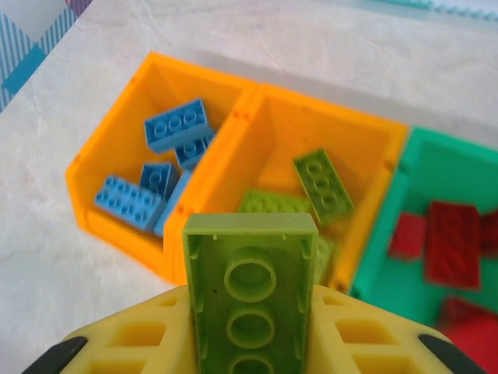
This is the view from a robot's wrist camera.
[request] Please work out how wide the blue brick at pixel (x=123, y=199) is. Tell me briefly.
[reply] About 0.032 metres across.
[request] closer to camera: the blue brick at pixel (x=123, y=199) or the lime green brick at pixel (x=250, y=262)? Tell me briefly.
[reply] That would be the lime green brick.
